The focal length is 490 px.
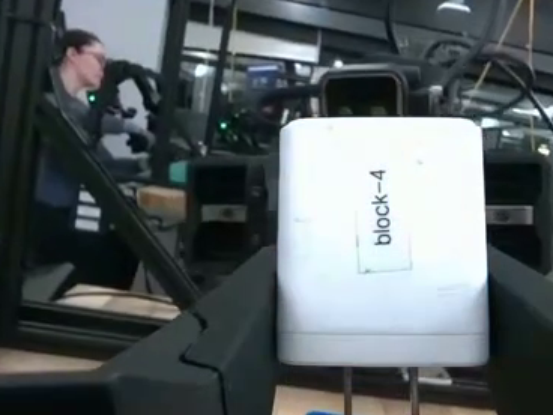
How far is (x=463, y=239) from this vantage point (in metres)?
0.09

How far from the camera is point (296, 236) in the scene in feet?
0.29

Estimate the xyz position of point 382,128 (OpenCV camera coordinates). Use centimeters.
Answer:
(2.0, -1.5, 8.9)

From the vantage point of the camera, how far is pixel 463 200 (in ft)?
0.28

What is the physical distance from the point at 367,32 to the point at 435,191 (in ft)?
13.90

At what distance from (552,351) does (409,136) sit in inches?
1.69

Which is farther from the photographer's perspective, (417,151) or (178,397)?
(417,151)

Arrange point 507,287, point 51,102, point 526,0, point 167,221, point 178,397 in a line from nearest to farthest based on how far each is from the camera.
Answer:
point 178,397 < point 507,287 < point 51,102 < point 167,221 < point 526,0

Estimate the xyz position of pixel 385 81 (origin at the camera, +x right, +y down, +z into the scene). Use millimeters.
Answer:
(56, -64, 244)

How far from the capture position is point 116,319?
538mm

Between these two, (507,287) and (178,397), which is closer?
(178,397)

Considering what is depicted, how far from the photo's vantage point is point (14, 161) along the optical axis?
0.47 meters

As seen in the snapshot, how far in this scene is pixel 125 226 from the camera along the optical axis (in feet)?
1.55

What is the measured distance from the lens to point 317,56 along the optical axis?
4023 millimetres

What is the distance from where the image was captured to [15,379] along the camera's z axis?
0.04 metres

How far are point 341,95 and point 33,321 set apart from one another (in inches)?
16.27

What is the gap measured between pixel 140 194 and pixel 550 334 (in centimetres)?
155.5

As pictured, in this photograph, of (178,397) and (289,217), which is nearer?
(178,397)

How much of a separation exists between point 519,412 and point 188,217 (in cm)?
21.0

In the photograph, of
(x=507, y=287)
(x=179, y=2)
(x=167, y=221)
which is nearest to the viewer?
(x=507, y=287)

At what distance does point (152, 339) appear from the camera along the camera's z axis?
6.9cm

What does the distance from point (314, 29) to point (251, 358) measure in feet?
13.82

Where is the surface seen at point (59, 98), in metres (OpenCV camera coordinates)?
(-0.197, -0.101, 0.471)
